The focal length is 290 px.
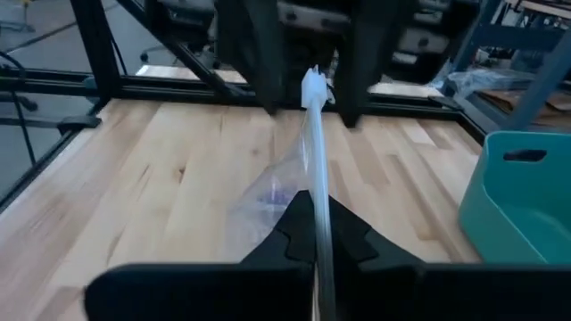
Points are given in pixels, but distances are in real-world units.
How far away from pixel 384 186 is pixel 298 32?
1.029 feet

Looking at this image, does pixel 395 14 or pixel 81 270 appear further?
pixel 81 270

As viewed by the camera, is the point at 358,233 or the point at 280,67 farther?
the point at 280,67

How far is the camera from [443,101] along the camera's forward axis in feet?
2.135

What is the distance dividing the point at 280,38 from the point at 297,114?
45.7 centimetres

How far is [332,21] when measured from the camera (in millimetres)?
165

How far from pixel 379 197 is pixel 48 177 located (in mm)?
450

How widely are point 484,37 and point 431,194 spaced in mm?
1691

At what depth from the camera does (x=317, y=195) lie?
0.095 m

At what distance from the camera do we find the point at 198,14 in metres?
0.170

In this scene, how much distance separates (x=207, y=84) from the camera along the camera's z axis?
55.8 cm

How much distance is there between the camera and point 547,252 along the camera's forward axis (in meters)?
0.355

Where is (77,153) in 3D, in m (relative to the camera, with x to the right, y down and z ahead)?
(-0.306, -0.006, 0.421)

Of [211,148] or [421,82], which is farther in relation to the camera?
[211,148]

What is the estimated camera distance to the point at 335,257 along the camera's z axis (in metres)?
0.072

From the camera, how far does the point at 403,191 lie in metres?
0.427

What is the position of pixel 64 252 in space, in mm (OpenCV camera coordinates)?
(-228, 98, 295)
